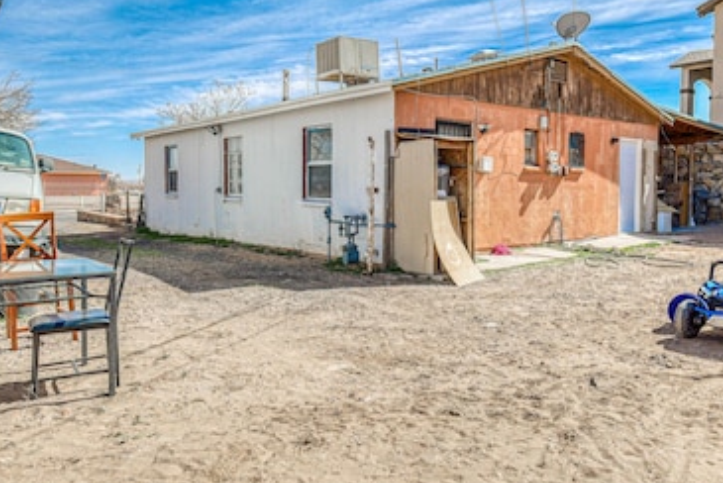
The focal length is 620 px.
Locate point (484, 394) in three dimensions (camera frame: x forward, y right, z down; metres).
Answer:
(4.17, 0.84, 1.04)

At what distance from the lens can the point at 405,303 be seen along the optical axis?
7.46m

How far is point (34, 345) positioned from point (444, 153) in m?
7.97

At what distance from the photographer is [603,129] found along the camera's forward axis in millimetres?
13748

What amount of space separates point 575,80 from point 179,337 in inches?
410

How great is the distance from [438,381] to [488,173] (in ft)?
23.6

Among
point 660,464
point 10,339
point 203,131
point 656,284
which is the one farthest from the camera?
point 203,131

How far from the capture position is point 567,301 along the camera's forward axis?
24.2 feet

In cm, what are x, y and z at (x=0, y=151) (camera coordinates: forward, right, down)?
(836, -472, -119)

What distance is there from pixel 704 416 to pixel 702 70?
23.9m

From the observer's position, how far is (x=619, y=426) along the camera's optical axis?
11.6 ft

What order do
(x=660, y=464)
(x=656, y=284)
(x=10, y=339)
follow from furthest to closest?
(x=656, y=284)
(x=10, y=339)
(x=660, y=464)

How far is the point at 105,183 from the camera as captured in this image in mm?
47833

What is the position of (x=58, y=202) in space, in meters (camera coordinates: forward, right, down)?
(35.85, -17.06, -2.20)

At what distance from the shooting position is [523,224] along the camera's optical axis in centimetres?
1197

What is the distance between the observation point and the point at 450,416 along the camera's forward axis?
377 centimetres

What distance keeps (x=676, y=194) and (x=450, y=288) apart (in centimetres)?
1237

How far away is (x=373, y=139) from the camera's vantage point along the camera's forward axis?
33.7 ft

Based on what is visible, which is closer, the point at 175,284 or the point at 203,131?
the point at 175,284

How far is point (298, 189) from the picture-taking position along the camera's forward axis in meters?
12.2

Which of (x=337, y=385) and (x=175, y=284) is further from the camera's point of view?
(x=175, y=284)

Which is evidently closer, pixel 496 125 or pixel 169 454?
pixel 169 454

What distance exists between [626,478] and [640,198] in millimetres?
13672
